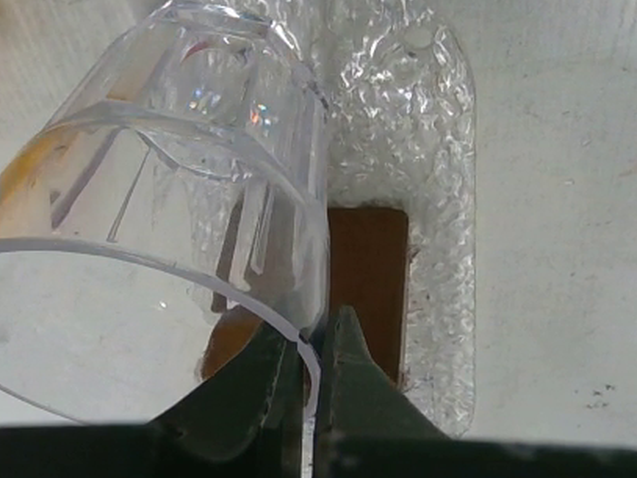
need distance pixel x=407, y=135 to the cup at x=122, y=223
(in cm) Use a full sentence.
Answer:
As the crow flies, pixel x=407, y=135 to the cup at x=122, y=223 is 12.5 cm.
Find the difference in distance from the camera, the tray at x=442, y=129 versus the cup at x=122, y=223. (in cm) Use a full sentence.
Answer:
How much farther the tray at x=442, y=129 is than the cup at x=122, y=223 from the camera: 9.6 cm.
I'm trying to figure out how much farther back pixel x=373, y=315 is than pixel x=218, y=198. Any idea? (in cm) Use a full sentence.
Answer:
Measured from the camera, pixel x=373, y=315 sits behind pixel x=218, y=198 by 6.6 cm.
How far off is pixel x=407, y=135 from whoever took this picture? (in cm) Tell me briefly.
Answer:
The z-distance from the camera to pixel x=407, y=135 is 21.3 cm.
Determine whether pixel x=293, y=60 is positioned at a distance of less than 30 cm from the camera.
Answer:
yes
